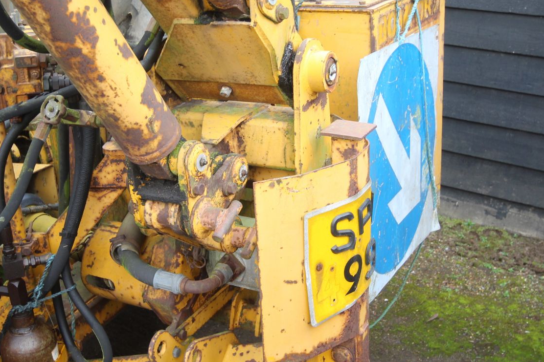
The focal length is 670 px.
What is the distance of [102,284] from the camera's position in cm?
217

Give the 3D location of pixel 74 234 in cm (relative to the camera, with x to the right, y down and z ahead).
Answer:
(-54, 14, 183)

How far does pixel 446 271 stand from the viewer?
365 cm

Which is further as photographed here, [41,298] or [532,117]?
[532,117]

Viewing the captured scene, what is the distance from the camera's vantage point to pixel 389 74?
2.02 metres

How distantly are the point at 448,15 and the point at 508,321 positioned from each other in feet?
5.58

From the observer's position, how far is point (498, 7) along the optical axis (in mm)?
3630

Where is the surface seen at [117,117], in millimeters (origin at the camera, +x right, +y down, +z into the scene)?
(-325, -133, 1395)

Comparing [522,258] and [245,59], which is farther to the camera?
[522,258]

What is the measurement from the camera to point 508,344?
10.00ft

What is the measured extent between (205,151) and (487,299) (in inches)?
89.5

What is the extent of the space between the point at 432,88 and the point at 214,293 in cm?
105

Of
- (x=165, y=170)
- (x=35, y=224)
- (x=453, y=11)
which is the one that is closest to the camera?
(x=165, y=170)

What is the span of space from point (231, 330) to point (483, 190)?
2.26m

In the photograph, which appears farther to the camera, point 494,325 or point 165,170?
point 494,325

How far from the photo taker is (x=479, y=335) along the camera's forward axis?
10.2ft

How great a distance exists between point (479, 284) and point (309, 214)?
7.10ft

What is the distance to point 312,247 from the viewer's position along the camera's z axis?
1.67 meters

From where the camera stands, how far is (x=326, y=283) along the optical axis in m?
1.73

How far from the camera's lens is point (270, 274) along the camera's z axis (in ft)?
5.37

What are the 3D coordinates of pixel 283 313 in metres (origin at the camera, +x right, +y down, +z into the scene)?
(0.03, 0.32, 1.68)

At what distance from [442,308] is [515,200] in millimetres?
998

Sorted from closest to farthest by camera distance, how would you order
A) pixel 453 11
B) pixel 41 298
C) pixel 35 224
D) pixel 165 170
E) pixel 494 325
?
pixel 165 170 < pixel 41 298 < pixel 35 224 < pixel 494 325 < pixel 453 11
